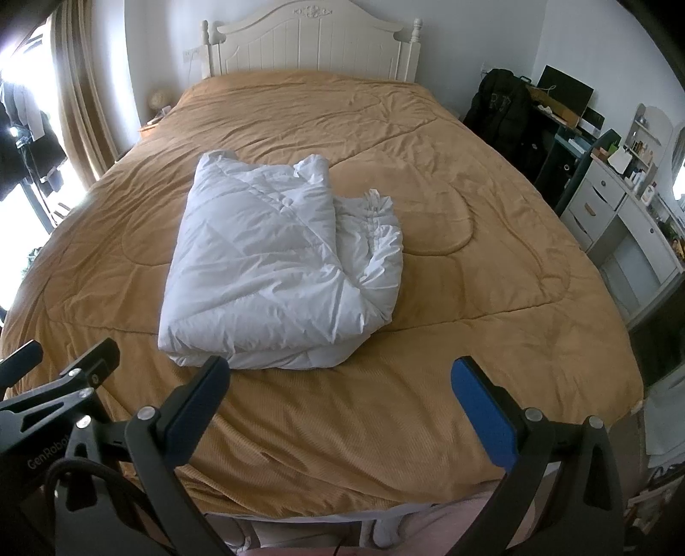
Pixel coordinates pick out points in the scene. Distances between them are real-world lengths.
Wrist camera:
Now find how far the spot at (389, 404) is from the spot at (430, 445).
approx 68 mm
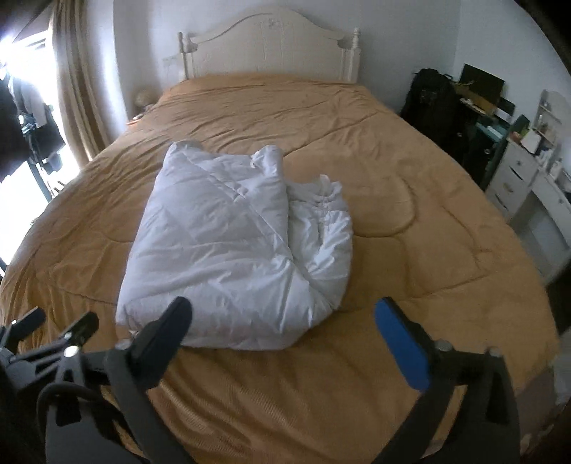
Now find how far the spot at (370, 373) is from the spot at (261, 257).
approx 188 mm
